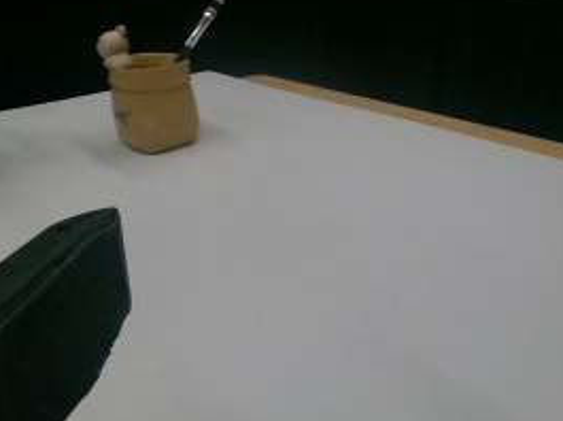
[request] The tan cup at (156, 107) — how wide is it in reality?
a) 0.02 m
b) 0.07 m
c) 0.03 m
[reply] b) 0.07 m
